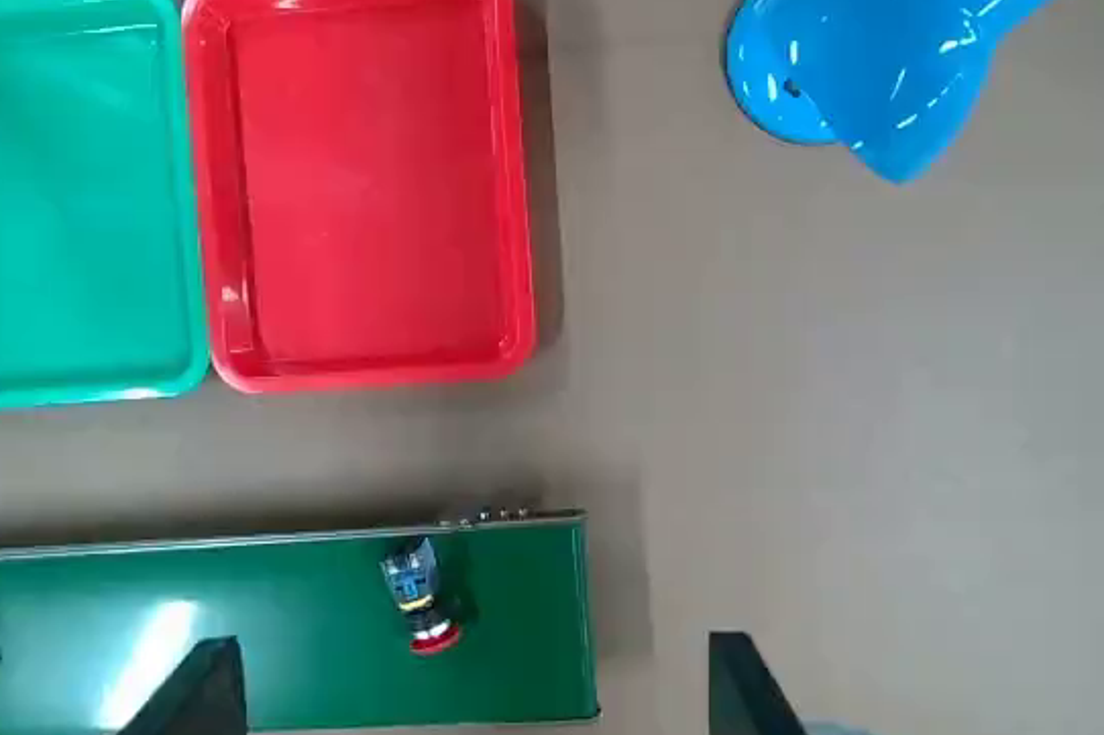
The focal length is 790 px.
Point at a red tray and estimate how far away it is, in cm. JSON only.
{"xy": [357, 135], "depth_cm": 64.3}
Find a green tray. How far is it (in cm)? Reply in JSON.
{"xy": [31, 125], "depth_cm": 66.1}
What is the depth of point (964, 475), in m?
0.630
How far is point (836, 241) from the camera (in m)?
0.625
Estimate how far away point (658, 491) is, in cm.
64.7
